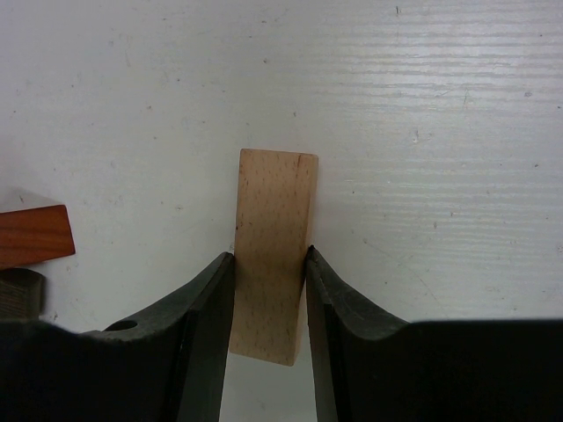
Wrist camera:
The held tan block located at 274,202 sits 0.026m from the gripper's fingertips.
